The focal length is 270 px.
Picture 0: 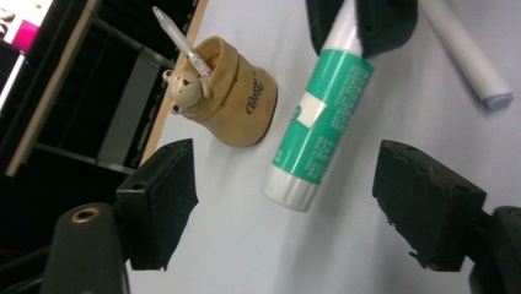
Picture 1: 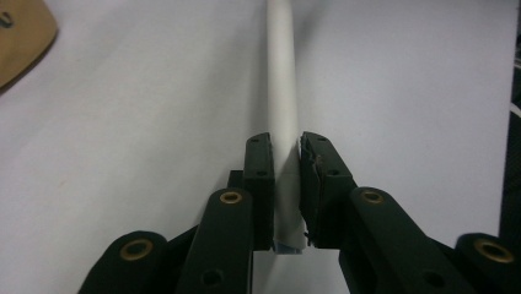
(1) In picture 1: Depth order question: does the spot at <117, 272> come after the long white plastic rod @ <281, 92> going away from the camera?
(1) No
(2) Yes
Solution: (1)
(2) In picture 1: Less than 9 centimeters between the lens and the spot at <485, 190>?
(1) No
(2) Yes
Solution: (1)
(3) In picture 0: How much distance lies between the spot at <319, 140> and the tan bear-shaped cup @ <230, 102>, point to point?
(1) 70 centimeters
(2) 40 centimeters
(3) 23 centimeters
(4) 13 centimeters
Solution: (4)
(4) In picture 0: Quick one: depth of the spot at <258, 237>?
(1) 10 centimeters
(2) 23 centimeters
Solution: (2)
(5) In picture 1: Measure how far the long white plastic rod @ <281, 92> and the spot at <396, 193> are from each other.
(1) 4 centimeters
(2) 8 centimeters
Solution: (2)
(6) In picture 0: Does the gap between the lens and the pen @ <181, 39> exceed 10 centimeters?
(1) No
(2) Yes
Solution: (2)
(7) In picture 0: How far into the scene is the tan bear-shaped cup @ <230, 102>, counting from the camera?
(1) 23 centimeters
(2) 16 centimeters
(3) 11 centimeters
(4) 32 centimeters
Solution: (1)
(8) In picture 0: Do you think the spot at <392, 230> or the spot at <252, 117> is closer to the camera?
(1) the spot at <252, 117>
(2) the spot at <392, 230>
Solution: (2)
